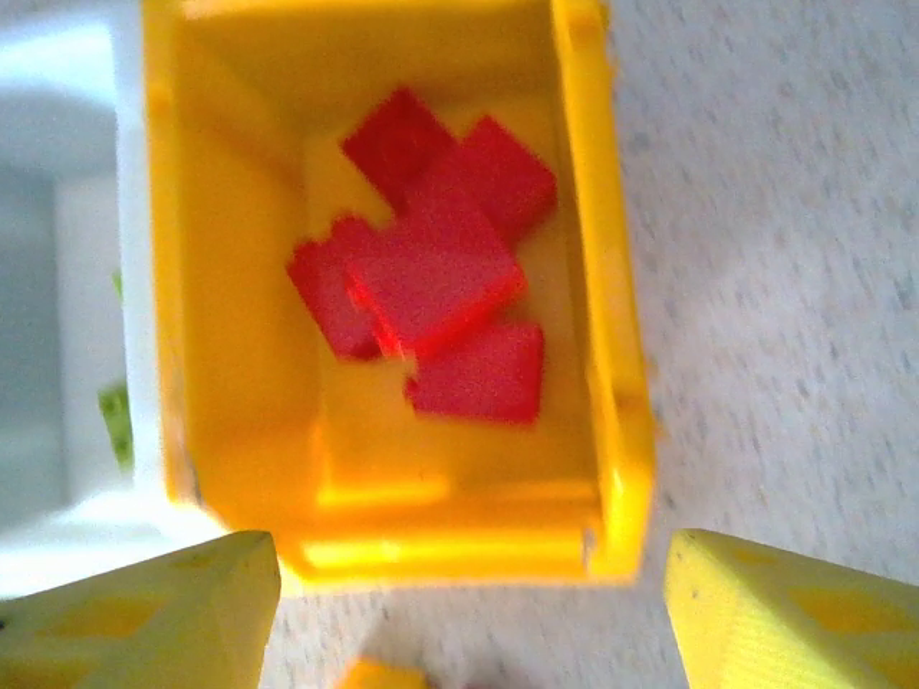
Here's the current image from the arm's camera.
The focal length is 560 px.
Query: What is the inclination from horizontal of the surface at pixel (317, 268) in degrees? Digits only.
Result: 4
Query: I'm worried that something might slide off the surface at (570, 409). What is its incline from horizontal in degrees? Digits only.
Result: 3
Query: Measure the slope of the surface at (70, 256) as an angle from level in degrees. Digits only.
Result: 4
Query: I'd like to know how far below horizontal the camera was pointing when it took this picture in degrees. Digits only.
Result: 79
